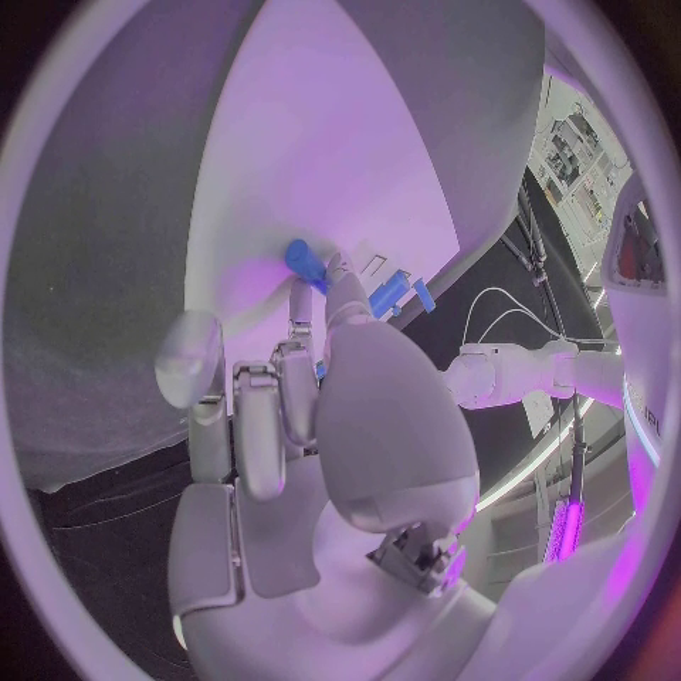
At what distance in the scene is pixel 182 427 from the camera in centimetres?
23.4

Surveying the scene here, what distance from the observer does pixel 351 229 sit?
116mm

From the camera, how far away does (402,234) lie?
0.150 m

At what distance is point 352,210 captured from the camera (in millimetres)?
104

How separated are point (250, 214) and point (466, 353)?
41.5 cm

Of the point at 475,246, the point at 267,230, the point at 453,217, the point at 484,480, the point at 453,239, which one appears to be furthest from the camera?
the point at 484,480

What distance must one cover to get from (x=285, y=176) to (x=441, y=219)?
0.164 meters

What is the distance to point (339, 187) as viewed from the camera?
8.7 cm

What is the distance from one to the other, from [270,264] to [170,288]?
0.188ft

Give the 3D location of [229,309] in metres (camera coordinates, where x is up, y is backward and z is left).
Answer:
(0.016, -0.112, 0.067)

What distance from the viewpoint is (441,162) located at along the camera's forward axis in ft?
0.322

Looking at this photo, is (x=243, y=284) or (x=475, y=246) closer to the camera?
(x=243, y=284)

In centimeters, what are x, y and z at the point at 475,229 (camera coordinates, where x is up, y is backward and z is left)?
(14.5, -24.0, -23.2)

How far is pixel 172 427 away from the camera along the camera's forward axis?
215mm

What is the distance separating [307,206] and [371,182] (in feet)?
0.126

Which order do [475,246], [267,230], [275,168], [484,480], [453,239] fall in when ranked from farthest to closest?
[484,480] → [475,246] → [453,239] → [267,230] → [275,168]

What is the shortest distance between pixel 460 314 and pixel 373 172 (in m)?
0.666

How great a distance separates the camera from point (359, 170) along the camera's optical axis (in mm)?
83

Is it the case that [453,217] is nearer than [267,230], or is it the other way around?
[267,230]

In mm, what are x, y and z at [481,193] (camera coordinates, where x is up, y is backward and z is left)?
(135, -155, -169)

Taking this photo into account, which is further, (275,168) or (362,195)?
(362,195)

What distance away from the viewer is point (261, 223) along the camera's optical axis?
0.267 feet

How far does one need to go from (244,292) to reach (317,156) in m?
0.075
